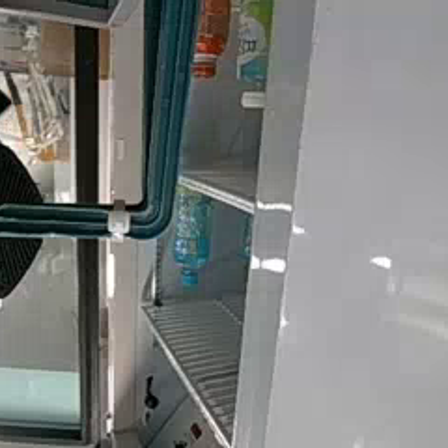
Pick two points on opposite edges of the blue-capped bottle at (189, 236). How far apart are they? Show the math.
Actual span ≈ 5.9 cm
Opposite edges: (176, 236), (210, 238)
Apparent span = √((210 − 176)² + (238 − 236)²) = 34 px
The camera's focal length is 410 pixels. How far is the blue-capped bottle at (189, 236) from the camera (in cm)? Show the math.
Depth = focal length × actual span / apparent span = 410 × 5.9 / 34 = 71.1 cm
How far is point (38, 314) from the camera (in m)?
0.859
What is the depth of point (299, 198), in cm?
25.6
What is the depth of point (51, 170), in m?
0.804
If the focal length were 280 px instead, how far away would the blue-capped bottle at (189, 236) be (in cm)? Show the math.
Depth = focal length × actual span / apparent span = 280 × 5.9 / 34 = 48.6 cm
